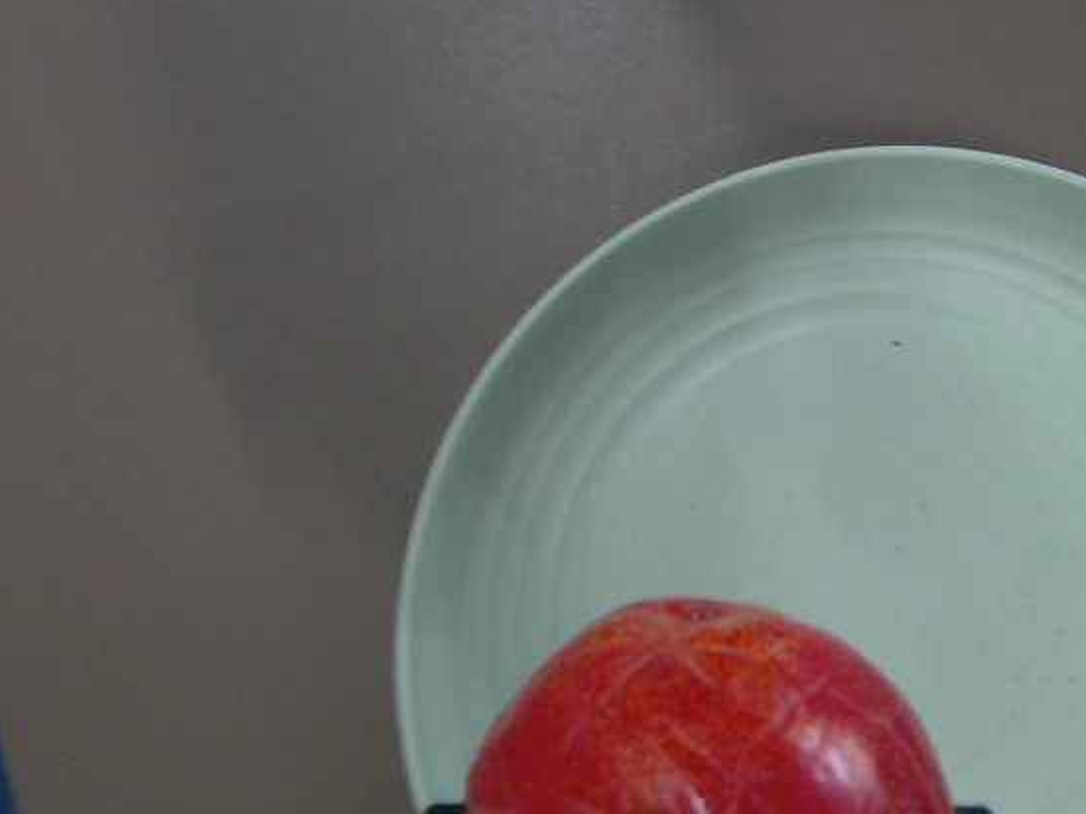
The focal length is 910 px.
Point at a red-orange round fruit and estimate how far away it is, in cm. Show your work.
Location: (686, 706)
Edges: (509, 706), (909, 706)
Apparent span = 909 - 509 = 400 px
Physical span ~ 7.5 cm
Distance = focal length * physical span / apparent span = 910 * 7.5 / 400 = 17.1 cm
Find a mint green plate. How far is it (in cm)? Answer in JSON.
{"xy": [913, 399], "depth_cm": 23.7}
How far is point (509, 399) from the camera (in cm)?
22.7
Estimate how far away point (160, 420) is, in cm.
26.4
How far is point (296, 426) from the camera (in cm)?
25.9
